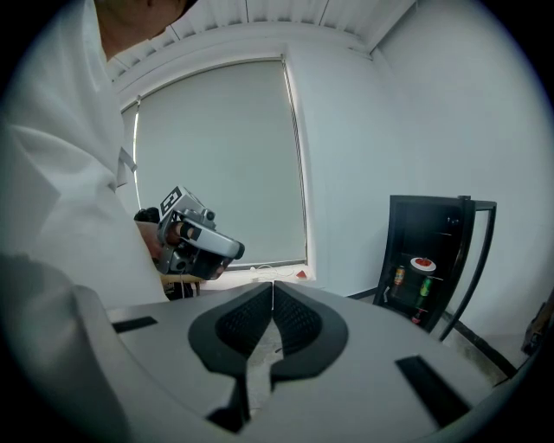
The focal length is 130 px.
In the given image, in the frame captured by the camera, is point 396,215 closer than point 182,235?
No

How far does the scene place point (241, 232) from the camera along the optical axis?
44.01 inches

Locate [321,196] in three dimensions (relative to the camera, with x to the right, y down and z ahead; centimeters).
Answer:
(33.0, -17.2, 93.7)

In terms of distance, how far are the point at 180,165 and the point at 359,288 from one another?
6.804 ft

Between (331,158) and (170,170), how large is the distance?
1.38 meters

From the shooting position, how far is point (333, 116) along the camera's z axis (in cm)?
83.8

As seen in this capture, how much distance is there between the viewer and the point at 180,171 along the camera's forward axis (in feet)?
3.18

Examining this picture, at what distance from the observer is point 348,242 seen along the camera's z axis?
100.9cm

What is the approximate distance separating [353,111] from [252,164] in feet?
3.27

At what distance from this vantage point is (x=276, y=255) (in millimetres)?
1190

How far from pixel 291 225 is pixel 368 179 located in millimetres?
764

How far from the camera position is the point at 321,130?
2.810ft

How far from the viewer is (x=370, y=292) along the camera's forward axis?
1130mm

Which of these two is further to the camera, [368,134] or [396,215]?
[368,134]

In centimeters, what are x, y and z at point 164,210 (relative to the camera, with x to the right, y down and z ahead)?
(-20.6, -1.7, 19.7)

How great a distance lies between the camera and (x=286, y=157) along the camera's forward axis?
1017mm

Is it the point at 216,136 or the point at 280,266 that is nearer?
the point at 216,136
